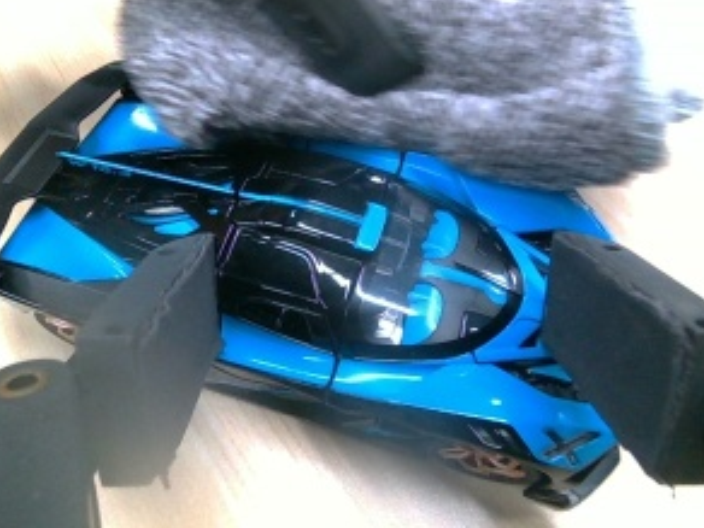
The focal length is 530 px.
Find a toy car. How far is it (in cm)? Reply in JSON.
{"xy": [386, 251], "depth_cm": 10.4}
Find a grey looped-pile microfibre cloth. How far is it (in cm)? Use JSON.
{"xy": [531, 104], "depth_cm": 11.3}
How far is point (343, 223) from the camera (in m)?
0.104
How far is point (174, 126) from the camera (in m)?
0.125
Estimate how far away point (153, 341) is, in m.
0.065
